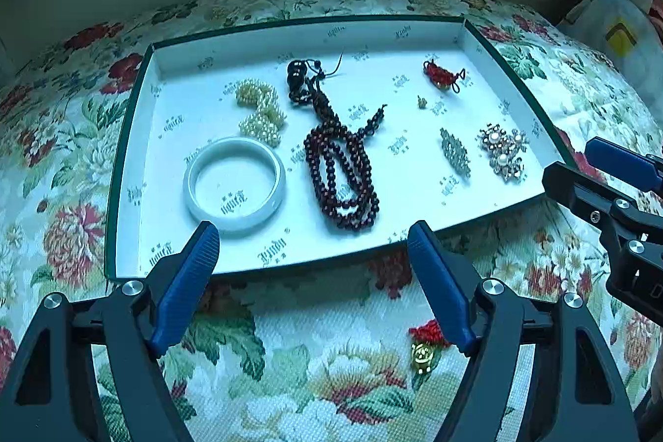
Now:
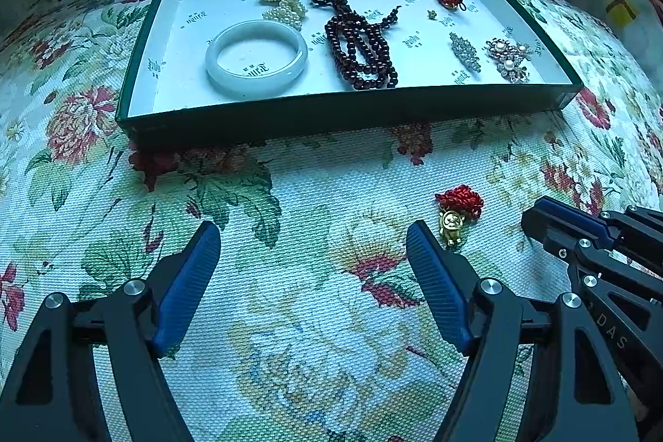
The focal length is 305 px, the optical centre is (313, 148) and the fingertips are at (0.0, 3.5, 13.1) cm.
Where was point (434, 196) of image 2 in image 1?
[408, 330]
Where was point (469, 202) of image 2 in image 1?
[440, 338]
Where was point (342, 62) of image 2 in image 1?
[320, 195]
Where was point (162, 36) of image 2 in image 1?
[140, 152]
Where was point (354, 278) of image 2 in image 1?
[330, 404]
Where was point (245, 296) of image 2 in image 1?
[238, 416]
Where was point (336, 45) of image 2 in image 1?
[315, 172]
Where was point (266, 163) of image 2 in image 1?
[249, 305]
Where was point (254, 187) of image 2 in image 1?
[239, 328]
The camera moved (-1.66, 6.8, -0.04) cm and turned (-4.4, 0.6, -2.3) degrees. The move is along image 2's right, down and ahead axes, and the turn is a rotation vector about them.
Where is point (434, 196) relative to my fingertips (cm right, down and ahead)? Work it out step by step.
Match in image 1: (408, 330)
Lens distortion: too large to triangulate
Depth ≈ 15.6 cm
Right of the camera ≈ 6.6 cm
Down from the camera ≈ 2.6 cm
From the fingertips = (right, down, depth) - fingertips = (6.6, 2.6, 15.6) - (0.0, 3.5, 13.1) = (6.6, -0.9, 2.5) cm
Would closing now pinch that exact spot? no
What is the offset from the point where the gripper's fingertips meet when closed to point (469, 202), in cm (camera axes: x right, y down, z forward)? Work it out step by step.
Match in image 1: (440, 338)
Lens distortion: too large to triangulate
Depth ≈ 14.6 cm
Right of the camera ≈ 8.4 cm
Down from the camera ≈ 2.9 cm
From the fingertips = (right, down, depth) - fingertips = (8.4, 2.9, 14.6) - (0.0, 3.5, 13.1) = (8.4, -0.6, 1.5) cm
Would closing now pinch that exact spot? no
